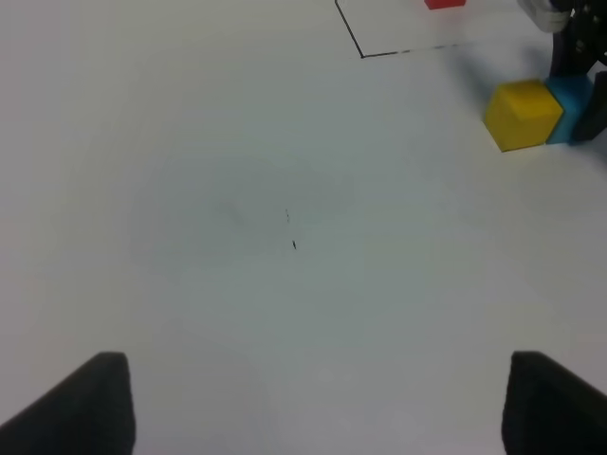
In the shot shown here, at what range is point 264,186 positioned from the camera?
0.44 meters

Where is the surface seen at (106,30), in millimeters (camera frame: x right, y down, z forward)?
(-185, -183, 531)

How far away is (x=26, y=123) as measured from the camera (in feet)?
1.51

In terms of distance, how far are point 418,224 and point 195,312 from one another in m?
0.17

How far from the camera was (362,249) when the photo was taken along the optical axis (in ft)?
1.34

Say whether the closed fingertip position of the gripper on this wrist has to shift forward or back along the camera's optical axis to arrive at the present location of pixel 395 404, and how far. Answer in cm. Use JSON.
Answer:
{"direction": "forward", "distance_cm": 22.4}

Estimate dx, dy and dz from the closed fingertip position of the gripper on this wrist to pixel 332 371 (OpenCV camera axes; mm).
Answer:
(11, 57, 233)

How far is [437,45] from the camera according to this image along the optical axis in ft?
1.80

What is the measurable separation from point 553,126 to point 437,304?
18.4 cm

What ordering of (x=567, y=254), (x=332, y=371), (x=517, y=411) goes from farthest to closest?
(x=567, y=254)
(x=332, y=371)
(x=517, y=411)

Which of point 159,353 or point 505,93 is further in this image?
point 505,93

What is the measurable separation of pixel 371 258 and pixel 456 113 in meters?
0.17

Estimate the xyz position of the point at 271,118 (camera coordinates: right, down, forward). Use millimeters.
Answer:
(-31, -94, 480)

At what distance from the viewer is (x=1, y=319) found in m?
0.36

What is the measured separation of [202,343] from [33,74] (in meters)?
0.29

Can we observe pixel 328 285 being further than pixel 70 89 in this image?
No

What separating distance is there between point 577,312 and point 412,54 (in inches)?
10.90

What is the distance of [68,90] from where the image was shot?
0.48 m

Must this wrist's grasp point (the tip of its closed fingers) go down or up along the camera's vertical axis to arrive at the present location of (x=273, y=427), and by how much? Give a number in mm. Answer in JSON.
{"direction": "down", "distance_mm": 84}

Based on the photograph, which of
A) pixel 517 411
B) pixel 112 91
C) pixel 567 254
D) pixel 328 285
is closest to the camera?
pixel 517 411

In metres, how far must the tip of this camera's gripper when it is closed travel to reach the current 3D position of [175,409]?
0.24

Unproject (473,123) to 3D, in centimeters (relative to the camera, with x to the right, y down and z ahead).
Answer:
(14.0, -9.1, 49.0)

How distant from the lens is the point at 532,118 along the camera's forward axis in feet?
1.46

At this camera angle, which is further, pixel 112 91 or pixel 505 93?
pixel 112 91

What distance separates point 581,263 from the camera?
1.358 feet

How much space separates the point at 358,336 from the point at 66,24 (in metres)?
0.40

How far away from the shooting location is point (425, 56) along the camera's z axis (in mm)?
537
